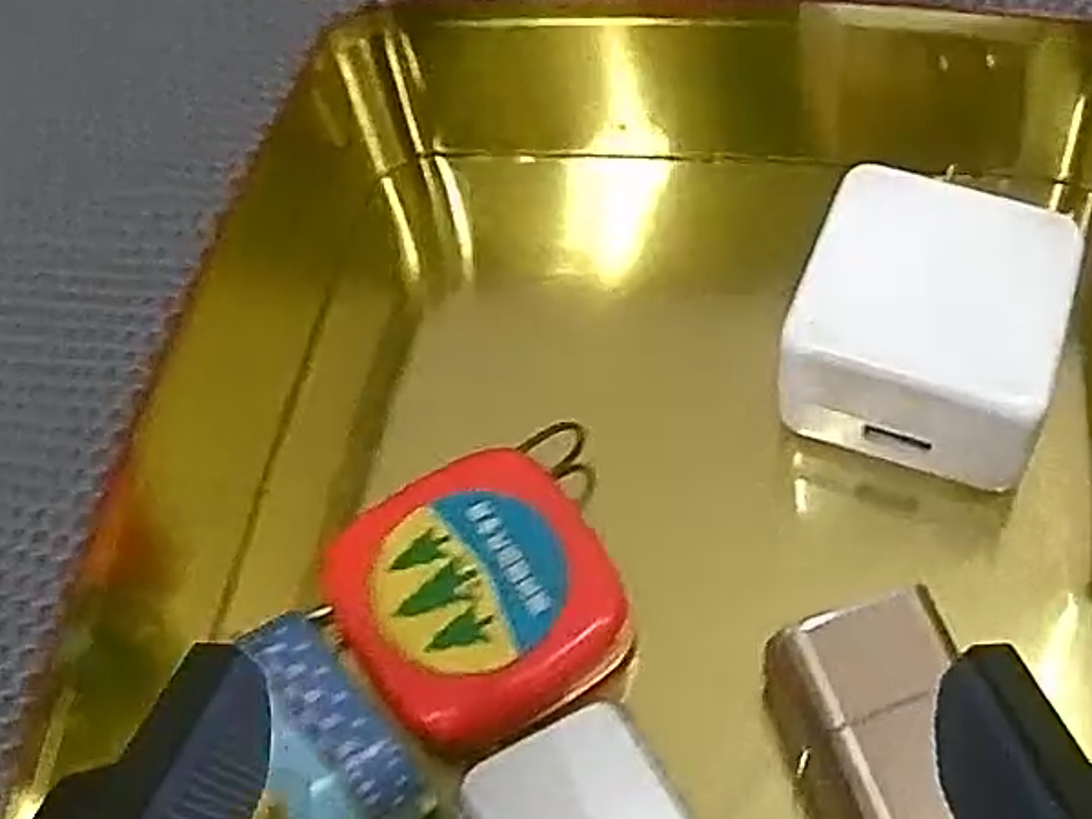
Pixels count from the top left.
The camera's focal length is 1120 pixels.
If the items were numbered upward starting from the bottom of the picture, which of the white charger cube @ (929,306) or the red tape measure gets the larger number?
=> the white charger cube
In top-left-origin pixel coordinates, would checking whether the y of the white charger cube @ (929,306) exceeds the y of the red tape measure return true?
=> no
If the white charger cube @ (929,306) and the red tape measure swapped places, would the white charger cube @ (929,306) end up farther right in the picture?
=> no
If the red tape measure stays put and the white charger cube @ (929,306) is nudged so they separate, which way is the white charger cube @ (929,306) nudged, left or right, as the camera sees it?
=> right
